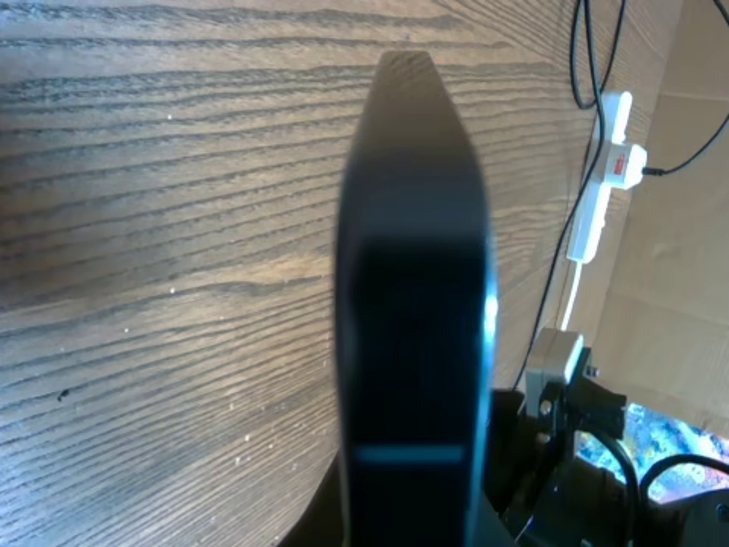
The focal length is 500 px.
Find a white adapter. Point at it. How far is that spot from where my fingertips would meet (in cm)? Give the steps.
Where the fingertips would meet: at (407, 449), depth ≈ 9.5 cm
White adapter: at (621, 160), depth ≈ 55.1 cm
Ahead = object depth − fingertip depth = 55.1 − 9.5 = 45.6 cm
Right of the fingertips ≈ 23.5 cm
Down from the fingertips ≈ -16.2 cm
Total distance = √(ahead² + right² + down²) = √(45.6² + 23.5² + (-16.2)²) = 53.8 cm
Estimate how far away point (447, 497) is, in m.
0.056
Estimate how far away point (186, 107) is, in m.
0.159
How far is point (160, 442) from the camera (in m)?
0.187
